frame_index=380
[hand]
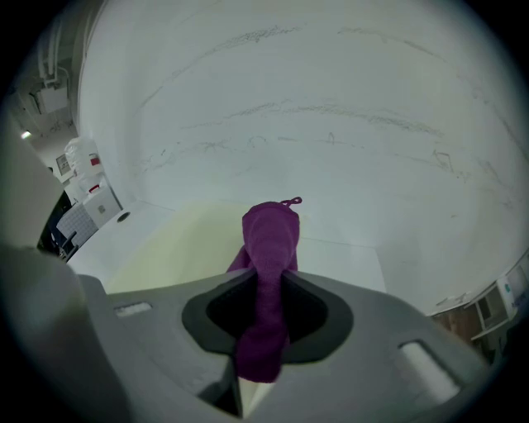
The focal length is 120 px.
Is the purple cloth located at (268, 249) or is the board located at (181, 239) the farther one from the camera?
the board
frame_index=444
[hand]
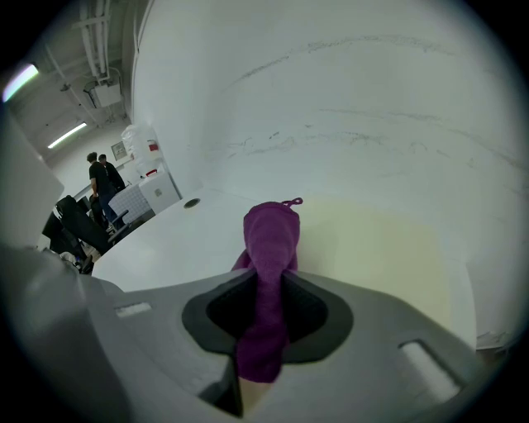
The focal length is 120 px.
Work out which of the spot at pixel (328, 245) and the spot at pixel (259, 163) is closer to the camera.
the spot at pixel (328, 245)
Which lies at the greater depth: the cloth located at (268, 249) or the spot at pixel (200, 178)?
the spot at pixel (200, 178)
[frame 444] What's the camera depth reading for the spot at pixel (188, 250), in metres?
0.255 m
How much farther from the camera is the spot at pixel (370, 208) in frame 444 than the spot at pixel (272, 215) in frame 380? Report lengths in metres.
0.060 m
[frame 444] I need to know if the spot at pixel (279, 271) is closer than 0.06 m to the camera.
nope
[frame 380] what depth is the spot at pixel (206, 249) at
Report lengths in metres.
0.220 m
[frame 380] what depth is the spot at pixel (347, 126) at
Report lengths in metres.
0.114 m
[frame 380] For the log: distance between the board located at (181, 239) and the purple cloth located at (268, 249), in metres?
0.244 m
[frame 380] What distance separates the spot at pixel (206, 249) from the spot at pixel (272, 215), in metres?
0.174 m
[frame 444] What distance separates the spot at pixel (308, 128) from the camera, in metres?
0.178 m
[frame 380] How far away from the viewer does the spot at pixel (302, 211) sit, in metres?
0.200 m
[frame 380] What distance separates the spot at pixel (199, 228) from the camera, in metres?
0.257 m
